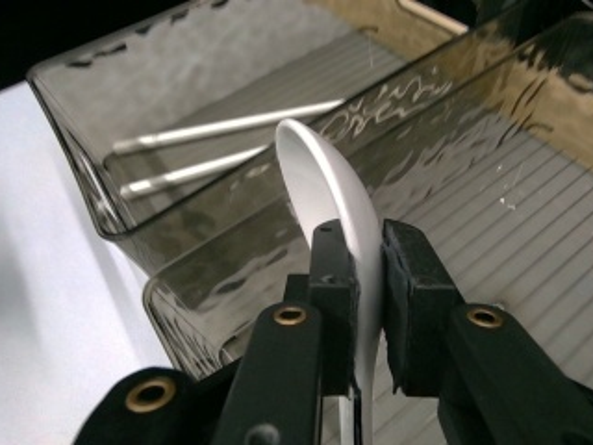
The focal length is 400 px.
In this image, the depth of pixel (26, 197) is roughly thirty centimetres.
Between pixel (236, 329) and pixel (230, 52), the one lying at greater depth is pixel (230, 52).
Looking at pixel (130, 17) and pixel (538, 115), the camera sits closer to pixel (538, 115).
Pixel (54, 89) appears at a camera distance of twenty-six centimetres.
